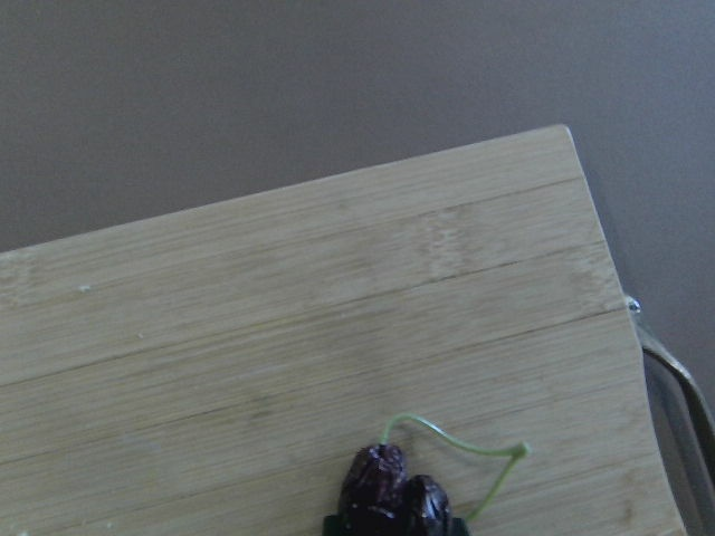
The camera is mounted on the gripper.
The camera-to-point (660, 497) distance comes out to 7 inches.
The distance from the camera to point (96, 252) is 7 inches.
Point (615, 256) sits 7 inches from the camera.
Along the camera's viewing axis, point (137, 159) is 7 inches out.
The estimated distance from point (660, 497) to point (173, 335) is 7 inches.
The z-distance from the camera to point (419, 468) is 7 inches.
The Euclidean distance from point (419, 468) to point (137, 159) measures 6 inches.
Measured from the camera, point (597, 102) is 8 inches away.
